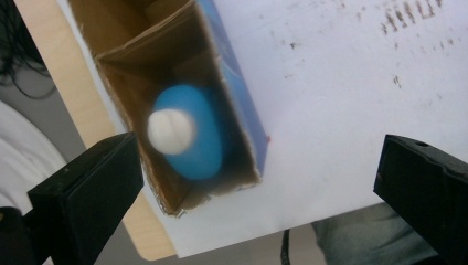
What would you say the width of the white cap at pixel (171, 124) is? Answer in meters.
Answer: around 0.033 m
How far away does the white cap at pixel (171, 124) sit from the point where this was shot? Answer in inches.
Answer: around 6.5 in
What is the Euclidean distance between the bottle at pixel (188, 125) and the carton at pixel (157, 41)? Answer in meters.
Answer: around 0.097 m
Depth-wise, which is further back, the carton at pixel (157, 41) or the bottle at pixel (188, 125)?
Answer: the carton
